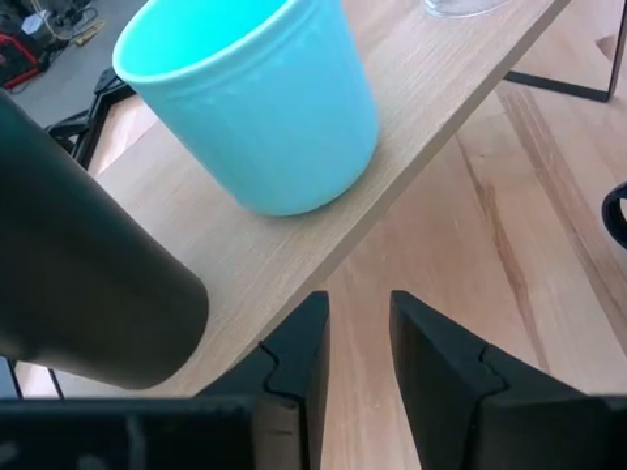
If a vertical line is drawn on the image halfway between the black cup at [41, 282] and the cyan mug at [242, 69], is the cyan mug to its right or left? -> right
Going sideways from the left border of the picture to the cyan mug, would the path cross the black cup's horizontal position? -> yes
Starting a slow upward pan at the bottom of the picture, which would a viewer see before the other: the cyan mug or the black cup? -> the black cup
